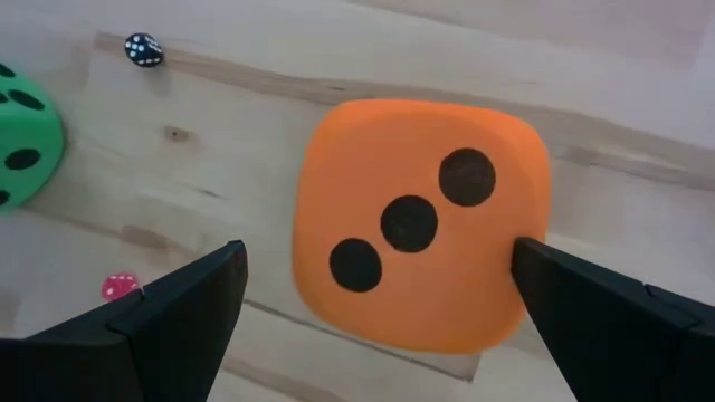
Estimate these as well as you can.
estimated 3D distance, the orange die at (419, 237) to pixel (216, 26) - 17.4 centimetres
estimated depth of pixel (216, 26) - 20.6 centimetres
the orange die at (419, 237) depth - 11.3 centimetres
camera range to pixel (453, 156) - 11.0 centimetres
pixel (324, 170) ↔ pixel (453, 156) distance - 4.0 centimetres
